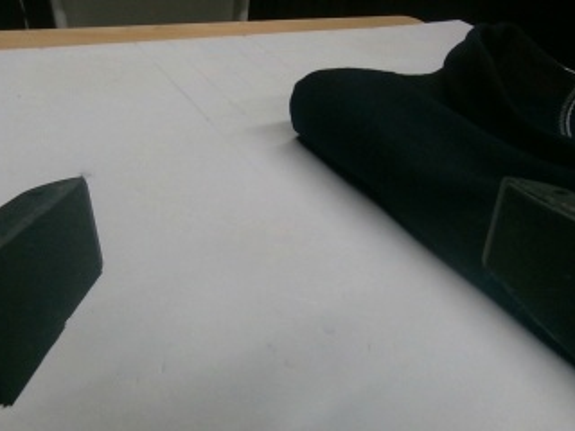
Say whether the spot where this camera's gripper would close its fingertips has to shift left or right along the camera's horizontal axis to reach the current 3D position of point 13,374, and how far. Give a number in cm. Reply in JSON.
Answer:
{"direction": "left", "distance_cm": 4.5}

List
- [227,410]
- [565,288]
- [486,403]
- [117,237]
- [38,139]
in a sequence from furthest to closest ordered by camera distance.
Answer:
1. [38,139]
2. [117,237]
3. [486,403]
4. [227,410]
5. [565,288]

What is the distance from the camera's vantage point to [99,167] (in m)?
0.218

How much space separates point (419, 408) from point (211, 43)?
36.9cm

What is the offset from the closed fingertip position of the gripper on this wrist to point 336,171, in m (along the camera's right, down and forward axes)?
(0.032, -0.024, 0.151)

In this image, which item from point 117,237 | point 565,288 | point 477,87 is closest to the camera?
point 565,288

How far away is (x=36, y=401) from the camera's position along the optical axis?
0.126 m

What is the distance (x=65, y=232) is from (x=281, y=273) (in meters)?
0.120

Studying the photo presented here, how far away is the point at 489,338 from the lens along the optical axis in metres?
0.180

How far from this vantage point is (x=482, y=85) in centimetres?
29.7

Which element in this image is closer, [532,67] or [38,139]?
[38,139]

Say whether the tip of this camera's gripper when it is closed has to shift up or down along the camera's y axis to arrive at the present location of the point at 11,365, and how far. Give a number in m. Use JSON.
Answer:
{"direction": "down", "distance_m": 0.028}

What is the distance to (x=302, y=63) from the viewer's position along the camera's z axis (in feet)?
1.288

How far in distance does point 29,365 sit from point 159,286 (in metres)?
0.104

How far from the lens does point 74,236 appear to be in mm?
78

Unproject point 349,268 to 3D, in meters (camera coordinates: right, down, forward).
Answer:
(0.031, 0.026, 0.196)

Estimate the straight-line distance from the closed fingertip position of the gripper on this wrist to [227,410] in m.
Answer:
0.081

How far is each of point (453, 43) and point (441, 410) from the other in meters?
0.523

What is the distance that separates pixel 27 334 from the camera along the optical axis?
0.210 ft

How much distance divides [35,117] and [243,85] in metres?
0.160

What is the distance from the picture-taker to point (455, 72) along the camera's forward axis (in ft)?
1.026

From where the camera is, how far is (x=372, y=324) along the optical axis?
0.174m

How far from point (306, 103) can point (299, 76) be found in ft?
0.430

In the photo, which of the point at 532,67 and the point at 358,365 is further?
the point at 532,67

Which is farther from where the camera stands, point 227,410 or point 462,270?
point 462,270

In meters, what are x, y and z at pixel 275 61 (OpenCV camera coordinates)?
(-0.012, -0.151, 0.383)

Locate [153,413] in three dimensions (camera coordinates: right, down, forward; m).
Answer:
(-0.046, 0.067, 0.130)
